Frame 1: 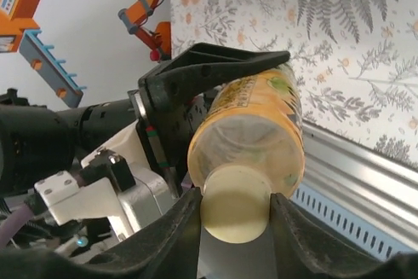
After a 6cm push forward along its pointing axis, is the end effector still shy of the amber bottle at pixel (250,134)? no
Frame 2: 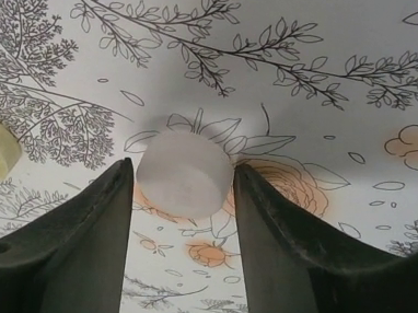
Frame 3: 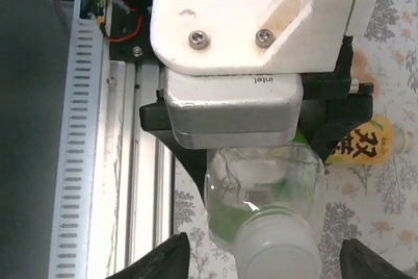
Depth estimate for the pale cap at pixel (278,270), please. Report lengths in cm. 14.7cm
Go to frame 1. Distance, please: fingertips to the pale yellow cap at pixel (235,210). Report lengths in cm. 1.2cm
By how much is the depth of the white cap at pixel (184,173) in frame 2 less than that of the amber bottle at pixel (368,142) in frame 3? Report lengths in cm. 34.3cm
